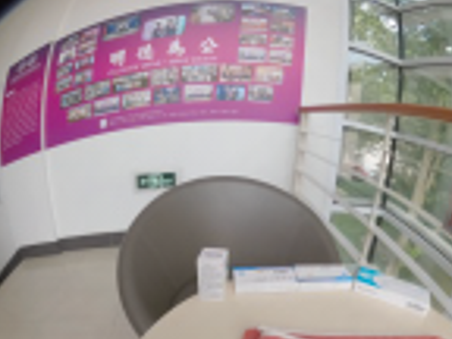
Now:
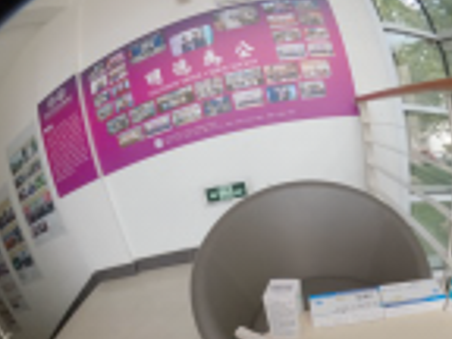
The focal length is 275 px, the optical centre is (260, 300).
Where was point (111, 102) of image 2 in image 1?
[72, 75]
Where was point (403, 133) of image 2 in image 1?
[337, 146]
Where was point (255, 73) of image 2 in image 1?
[211, 70]
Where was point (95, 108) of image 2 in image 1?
[56, 79]
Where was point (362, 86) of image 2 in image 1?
[308, 98]
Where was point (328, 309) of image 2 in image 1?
[249, 278]
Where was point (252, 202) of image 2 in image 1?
[183, 190]
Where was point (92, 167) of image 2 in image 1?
[37, 139]
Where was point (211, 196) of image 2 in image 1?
[141, 182]
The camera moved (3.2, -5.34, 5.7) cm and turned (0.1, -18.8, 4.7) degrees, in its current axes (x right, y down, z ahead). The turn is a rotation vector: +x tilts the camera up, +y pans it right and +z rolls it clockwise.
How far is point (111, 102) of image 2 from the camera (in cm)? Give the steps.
In image 1: (72, 75)
Lens distortion: too large to triangulate
Estimated depth ≈ 157.6 cm
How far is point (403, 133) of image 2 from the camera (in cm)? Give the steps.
In image 1: (337, 146)
Lens distortion: too large to triangulate
Estimated depth ≈ 162.0 cm
